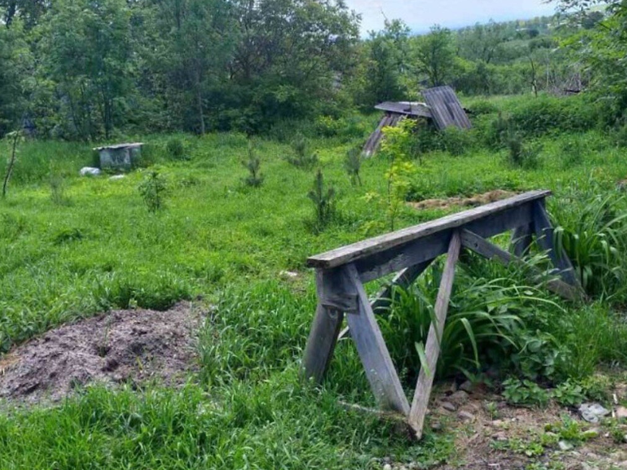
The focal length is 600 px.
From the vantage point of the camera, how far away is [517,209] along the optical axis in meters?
4.54

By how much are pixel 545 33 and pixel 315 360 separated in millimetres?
34342

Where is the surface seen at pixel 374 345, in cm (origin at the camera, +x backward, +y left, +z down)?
(-304, -30, 54)

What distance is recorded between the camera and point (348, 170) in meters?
9.52

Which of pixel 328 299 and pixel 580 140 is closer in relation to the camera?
pixel 328 299

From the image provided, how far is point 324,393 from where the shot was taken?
3118 millimetres

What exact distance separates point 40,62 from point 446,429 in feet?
50.4

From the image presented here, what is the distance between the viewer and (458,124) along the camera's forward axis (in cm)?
1432

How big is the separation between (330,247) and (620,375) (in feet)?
10.2

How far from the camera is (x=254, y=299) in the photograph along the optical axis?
445 cm

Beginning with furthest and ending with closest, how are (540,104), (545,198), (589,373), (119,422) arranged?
1. (540,104)
2. (545,198)
3. (589,373)
4. (119,422)

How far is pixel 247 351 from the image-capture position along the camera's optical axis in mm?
3878

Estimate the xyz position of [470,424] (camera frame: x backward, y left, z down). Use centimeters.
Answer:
(-313, -78, 94)

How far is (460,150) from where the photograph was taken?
1322 cm

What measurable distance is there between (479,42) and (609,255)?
92.7ft

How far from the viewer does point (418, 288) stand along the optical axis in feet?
12.1

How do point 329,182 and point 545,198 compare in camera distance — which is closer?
point 545,198

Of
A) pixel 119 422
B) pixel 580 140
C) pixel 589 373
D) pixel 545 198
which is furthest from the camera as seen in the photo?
pixel 580 140

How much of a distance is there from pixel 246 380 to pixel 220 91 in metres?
16.8

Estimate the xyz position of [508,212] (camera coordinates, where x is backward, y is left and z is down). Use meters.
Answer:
(-4.44, -1.41, -0.17)

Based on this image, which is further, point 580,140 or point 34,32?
point 34,32

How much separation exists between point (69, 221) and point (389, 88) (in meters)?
16.3

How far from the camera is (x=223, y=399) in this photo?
3195 mm
